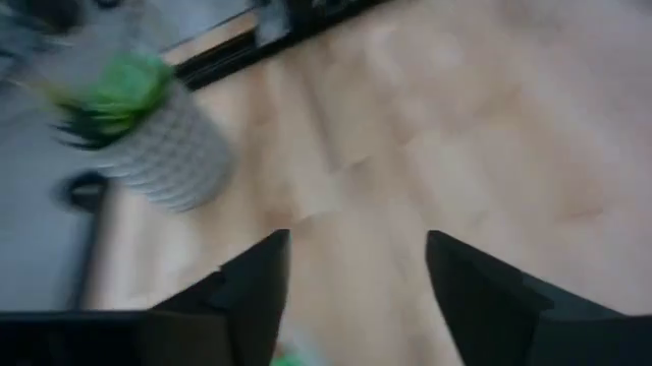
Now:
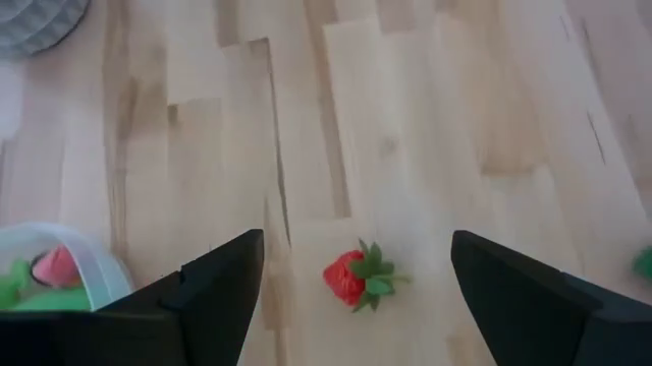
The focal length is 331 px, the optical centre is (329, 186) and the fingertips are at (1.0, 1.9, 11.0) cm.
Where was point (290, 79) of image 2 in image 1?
[389, 185]
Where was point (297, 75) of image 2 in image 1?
[394, 182]
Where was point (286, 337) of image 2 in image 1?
out of view
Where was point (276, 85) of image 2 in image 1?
[379, 192]
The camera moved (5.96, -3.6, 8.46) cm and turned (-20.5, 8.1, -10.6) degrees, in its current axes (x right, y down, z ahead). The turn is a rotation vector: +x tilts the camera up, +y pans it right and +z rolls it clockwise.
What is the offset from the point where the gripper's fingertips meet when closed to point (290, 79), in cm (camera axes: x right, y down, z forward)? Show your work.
In image 1: (389, 185)
Lens distortion: small
With the camera's turn undone = (389, 185) rotated by (20.5, -8.1, 10.6) degrees = (354, 70)
Shift in x = 354 - 290 = 64 px
Pixels from centre = 354 - 329 = 25 px
Depth = (focal length · move right - pixels from centre · move ahead) / shift = (331 · 5.96 - 25 · 8.46) / 64 = (1972.76 - 211.5) / 64 = 1761.26 / 64 = 27.5 cm
Right of the camera = (x - centre x) · depth / focal length = (290 - 329) · 27.5 / 331 = -3.2 cm
Down from the camera = (y - centre y) · depth / focal length = (79 - 186) · 27.5 / 331 = -8.9 cm
Offset = (right, down, depth) - fingertips = (-3.2, -8.9, 27.5) - (1.0, 1.9, 11.0) = (-4.2, -10.8, 16.5) cm
Is that point where the fingertips would close? no
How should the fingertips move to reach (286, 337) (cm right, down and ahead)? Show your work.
In image 1: out of view, so can't triangulate
Depth ≈ 22.1 cm
Right of the camera = (x - centre x) · depth / focal length = (286 - 329) · 22.1 / 331 = -2.9 cm
Down from the camera = (y - centre y) · depth / focal length = (337 - 186) · 22.1 / 331 = 10.1 cm
Offset = (right, down, depth) - fingertips = (-2.9, 10.1, 22.1) - (1.0, 1.9, 11.0) = (-3.9, 8.2, 11.1) cm
Is that point where the fingertips would close? no
